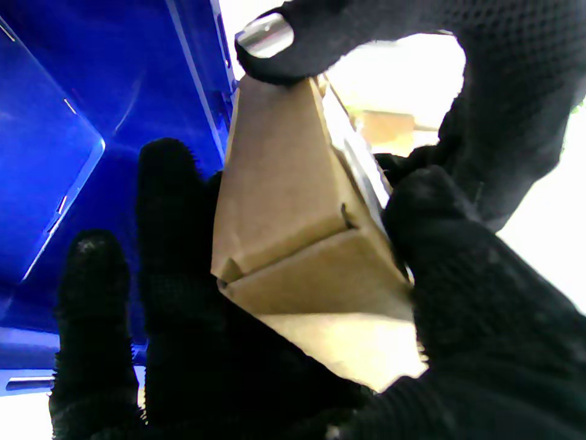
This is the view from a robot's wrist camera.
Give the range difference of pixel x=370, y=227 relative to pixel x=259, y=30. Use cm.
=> Looks like -2.6 cm.
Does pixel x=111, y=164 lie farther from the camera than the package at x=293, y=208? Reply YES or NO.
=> YES.
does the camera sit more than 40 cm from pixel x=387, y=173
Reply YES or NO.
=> NO.
